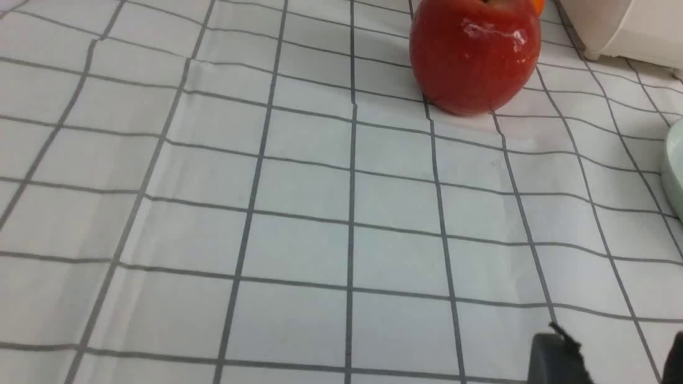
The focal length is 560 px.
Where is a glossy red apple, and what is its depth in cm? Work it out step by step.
Position in the image: (476, 36)
Edges: (410, 57), (537, 57)
Size in the image = 537 − 410 = 127 px
Actual size ≈ 6.9 cm
Distance = focal length × actual size / size in the image = 560 × 6.9 / 127 = 30.4 cm
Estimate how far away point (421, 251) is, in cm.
25.2
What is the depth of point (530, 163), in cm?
32.5
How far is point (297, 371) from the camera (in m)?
0.196
